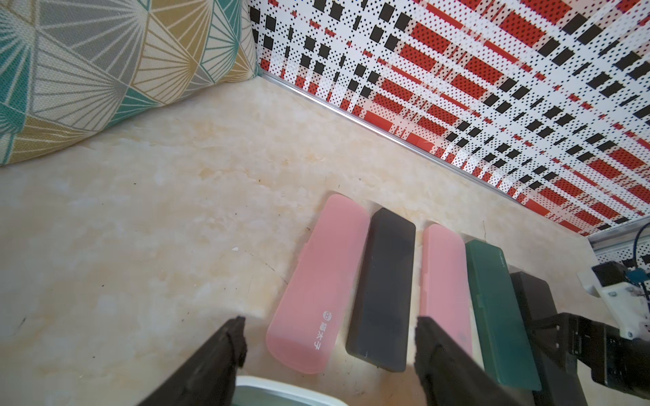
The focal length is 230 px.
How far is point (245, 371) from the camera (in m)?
0.228
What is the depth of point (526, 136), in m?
0.481
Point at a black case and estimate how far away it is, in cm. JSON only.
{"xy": [377, 336], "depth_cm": 26.3}
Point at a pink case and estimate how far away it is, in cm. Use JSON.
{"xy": [305, 323], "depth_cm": 25.1}
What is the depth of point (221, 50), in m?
0.306
